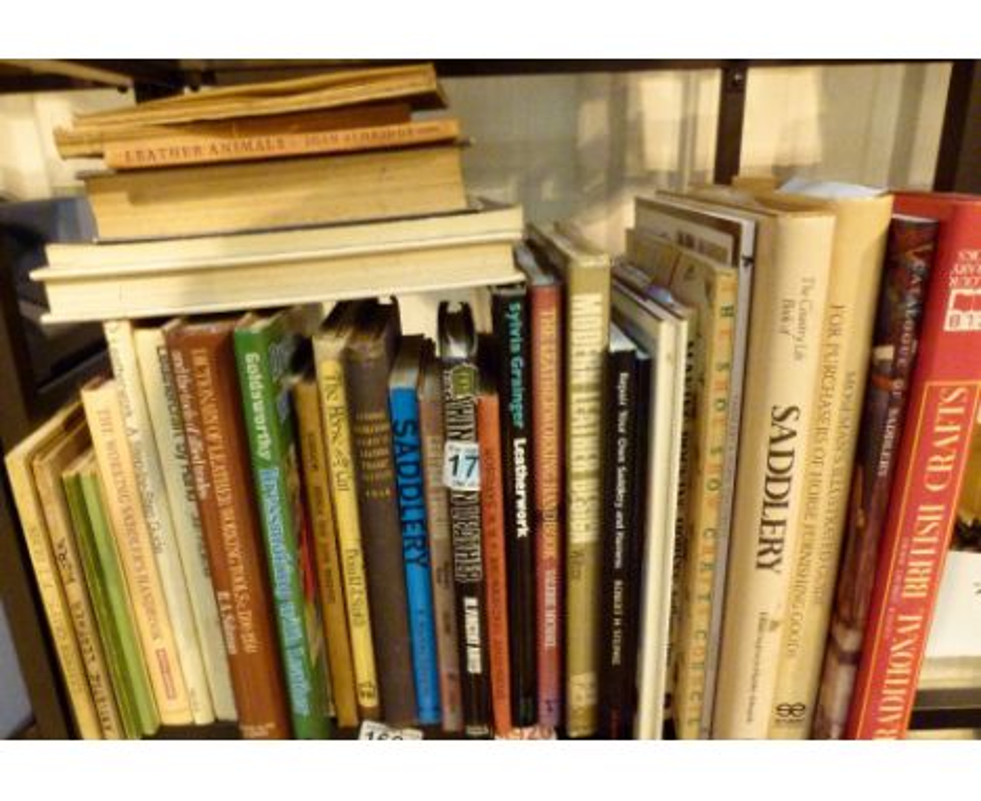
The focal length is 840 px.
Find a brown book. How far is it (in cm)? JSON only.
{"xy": [382, 504], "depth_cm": 45.7}
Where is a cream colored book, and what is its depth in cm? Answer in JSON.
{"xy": [829, 437], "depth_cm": 43.8}
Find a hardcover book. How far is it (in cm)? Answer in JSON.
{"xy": [581, 458], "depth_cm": 44.7}
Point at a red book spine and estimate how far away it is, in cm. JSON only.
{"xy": [546, 493], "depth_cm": 45.1}
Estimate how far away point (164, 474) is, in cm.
46.0
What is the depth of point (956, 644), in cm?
50.7
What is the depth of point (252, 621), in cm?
46.4
